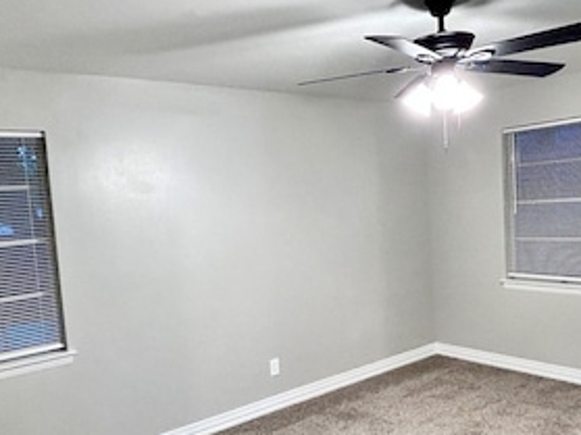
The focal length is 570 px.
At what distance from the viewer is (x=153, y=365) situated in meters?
3.65

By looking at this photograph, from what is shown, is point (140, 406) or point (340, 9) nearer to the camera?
point (340, 9)

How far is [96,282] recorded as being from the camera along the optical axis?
3.44 meters

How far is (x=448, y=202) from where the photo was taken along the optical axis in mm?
5223

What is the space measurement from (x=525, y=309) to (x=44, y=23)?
4.07 m

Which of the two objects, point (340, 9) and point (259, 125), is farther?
point (259, 125)

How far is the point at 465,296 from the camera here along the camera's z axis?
5.14 metres

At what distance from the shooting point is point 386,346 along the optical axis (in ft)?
16.4

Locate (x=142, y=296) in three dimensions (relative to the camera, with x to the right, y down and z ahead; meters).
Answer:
(-0.95, 0.52, 3.63)

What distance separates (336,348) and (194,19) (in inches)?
117

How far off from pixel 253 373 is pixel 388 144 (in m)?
2.33

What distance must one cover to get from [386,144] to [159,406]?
2898mm

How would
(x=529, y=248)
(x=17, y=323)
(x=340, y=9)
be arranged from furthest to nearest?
(x=529, y=248) → (x=17, y=323) → (x=340, y=9)

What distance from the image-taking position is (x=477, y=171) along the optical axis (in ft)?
16.4

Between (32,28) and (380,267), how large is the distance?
335 centimetres

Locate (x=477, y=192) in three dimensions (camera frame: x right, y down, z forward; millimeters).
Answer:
(1647, -204, 4998)

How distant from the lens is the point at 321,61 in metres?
3.47

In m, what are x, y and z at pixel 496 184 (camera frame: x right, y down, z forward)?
(1.76, -0.27, 4.86)

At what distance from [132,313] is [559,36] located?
9.10ft

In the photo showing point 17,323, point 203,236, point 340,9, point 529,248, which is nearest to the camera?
point 340,9

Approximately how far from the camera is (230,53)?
318cm

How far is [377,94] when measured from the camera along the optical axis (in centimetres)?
465
